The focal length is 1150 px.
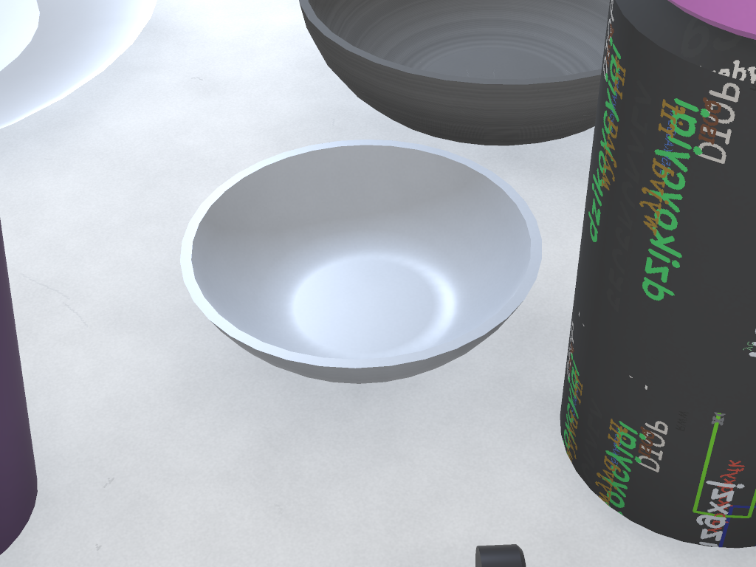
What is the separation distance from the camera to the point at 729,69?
7.39 inches

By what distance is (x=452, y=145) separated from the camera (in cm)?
39.5

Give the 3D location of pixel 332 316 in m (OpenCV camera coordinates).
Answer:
(-0.013, 0.009, 0.324)

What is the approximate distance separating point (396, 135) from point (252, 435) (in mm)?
143

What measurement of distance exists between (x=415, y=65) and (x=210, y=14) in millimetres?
98

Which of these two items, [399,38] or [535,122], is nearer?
[535,122]

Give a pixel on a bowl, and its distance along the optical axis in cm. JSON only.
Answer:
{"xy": [469, 53], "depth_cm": 43.4}

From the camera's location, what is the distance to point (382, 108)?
1.213 ft

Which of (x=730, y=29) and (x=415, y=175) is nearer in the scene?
(x=730, y=29)

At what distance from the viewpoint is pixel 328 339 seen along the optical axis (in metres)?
0.317

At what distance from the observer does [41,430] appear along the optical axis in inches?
11.78

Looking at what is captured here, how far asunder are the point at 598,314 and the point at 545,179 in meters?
0.141

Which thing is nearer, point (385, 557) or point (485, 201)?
point (385, 557)

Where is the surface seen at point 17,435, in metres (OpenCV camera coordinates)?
(-0.082, 0.034, 0.259)

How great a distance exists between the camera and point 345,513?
10.90 inches

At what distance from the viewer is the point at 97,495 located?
283mm

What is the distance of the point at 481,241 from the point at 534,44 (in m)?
0.134

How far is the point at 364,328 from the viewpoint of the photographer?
0.320m
